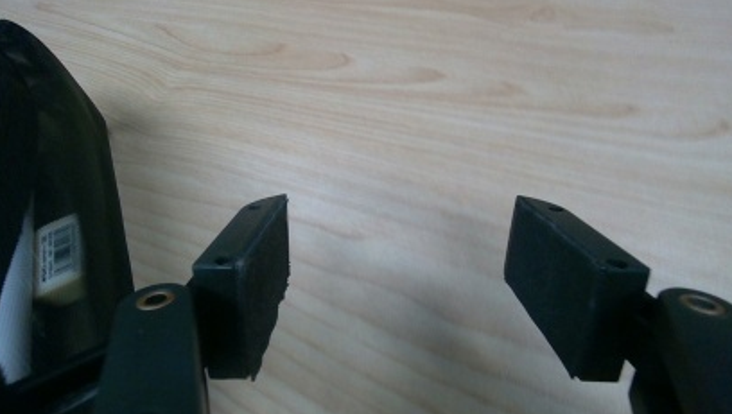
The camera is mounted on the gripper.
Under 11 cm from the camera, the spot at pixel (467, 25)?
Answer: no
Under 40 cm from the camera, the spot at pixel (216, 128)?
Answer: yes
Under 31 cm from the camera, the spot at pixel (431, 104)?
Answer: yes
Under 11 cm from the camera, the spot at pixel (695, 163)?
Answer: no
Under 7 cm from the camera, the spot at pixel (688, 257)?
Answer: no
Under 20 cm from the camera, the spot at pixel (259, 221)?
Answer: yes
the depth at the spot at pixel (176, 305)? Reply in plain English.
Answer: Looking through the camera, the spot at pixel (176, 305) is about 6.5 cm away.
